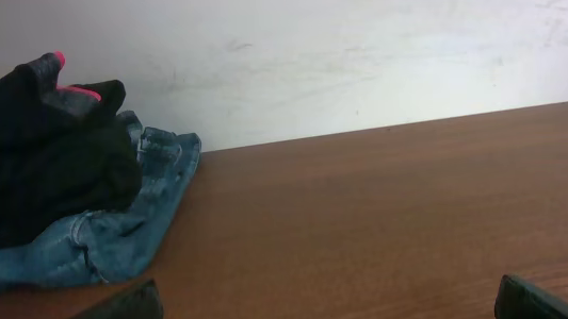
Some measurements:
Seen in this image, does the gripper lie right or left of the black fabric at pixel (66,168)? right
As the camera sees it, how much left or right, up or down, and forward or back does the black fabric at pixel (66,168) need to travel to get to the cloth at pixel (94,248)? Measure in mm. A rough figure will do. Positive means right and down and forward. 45, 76, -24
